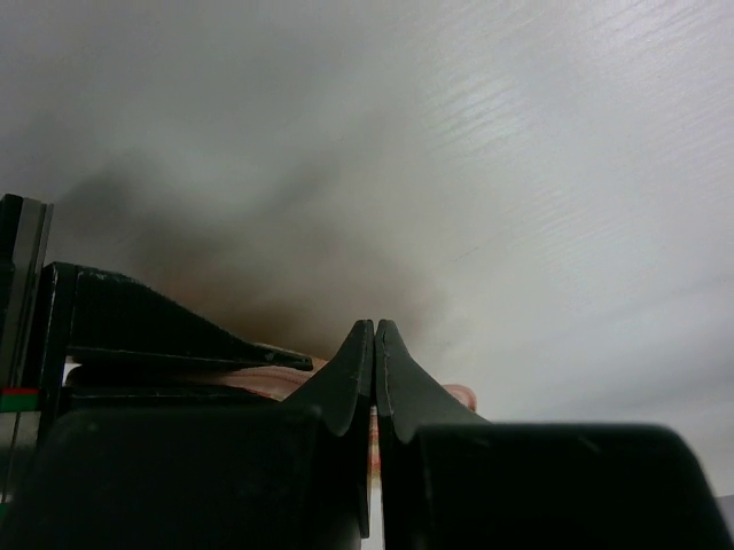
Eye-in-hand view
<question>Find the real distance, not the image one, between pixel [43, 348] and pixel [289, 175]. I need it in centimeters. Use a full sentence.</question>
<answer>The real-world distance between pixel [43, 348] and pixel [289, 175] is approximately 10 cm.</answer>
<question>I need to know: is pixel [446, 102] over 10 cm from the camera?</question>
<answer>yes</answer>
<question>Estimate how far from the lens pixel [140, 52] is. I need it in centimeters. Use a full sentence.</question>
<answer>Measured from the camera, pixel [140, 52] is 14 cm away.</answer>
